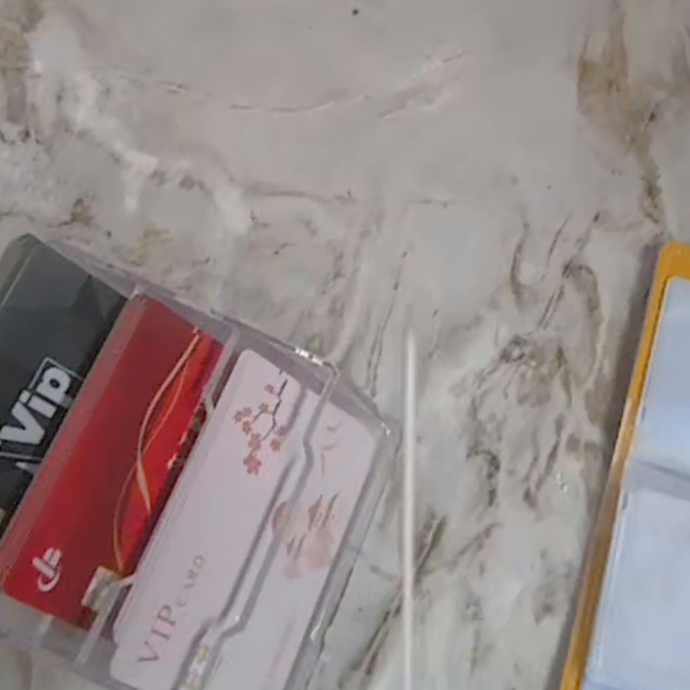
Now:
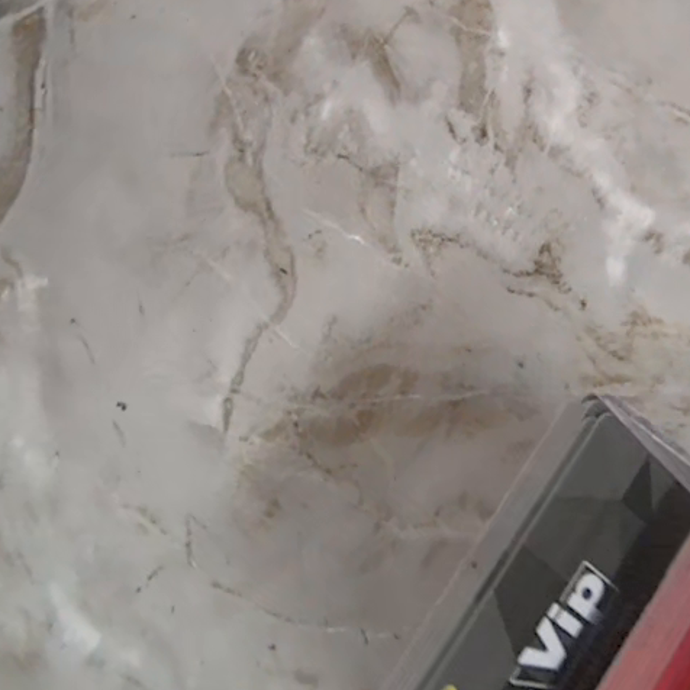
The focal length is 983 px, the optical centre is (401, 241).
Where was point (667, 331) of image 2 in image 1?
[172, 236]
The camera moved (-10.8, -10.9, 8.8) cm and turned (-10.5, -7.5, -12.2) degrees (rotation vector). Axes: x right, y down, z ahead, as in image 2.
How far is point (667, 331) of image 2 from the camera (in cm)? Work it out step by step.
In image 1: (172, 236)
Lens distortion: small
Without the rotation = (172, 236) rotated by (10.5, 7.5, 12.2) degrees = (326, 22)
Disparity in x = 326 - 667 = -341 px
Pixels from centre = 326 - 401 = -75 px
Depth = (focal length * move right - pixels from centre * move ahead) / disparity = (983 * (-10.8) - (-75) * 8.8) / (-341) = (-10616.4 - (-660)) / (-341) = -9956.4 / (-341) = 29.2 cm
